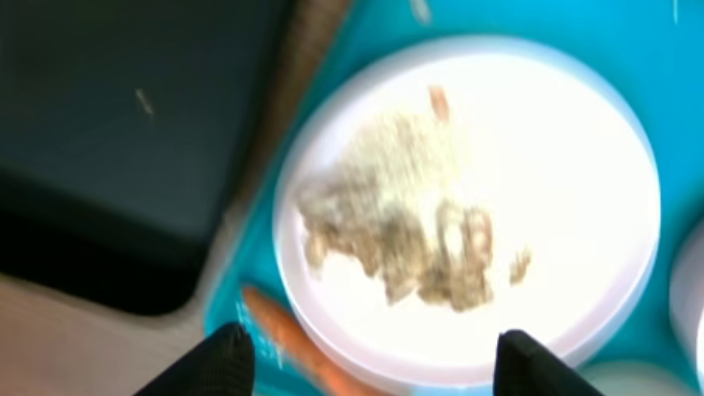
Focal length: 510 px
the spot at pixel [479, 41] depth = 9 inches
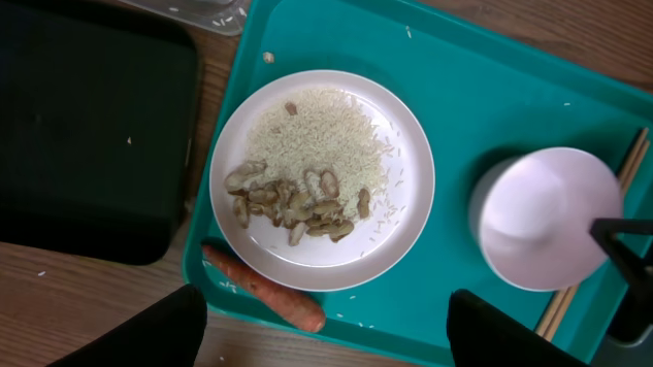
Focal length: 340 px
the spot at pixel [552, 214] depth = 12 inches
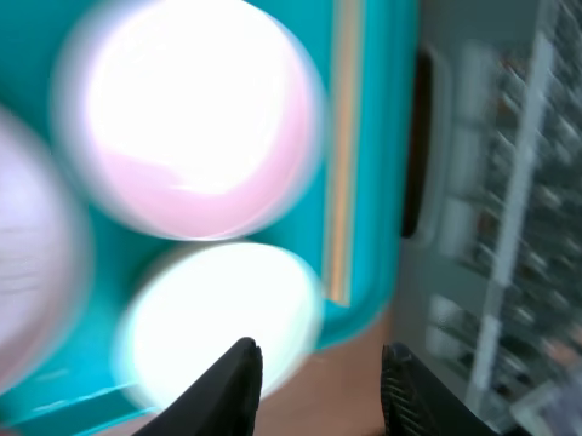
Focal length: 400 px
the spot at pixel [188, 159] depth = 9 inches
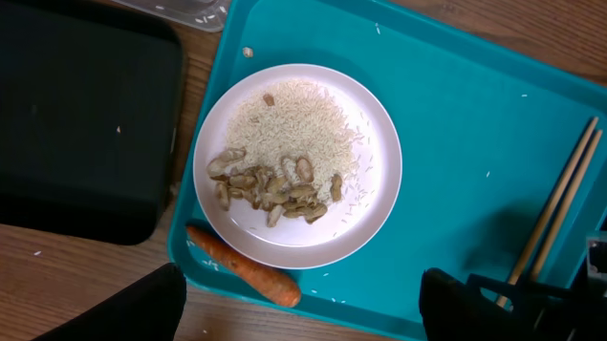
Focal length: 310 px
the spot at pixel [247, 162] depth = 11 inches
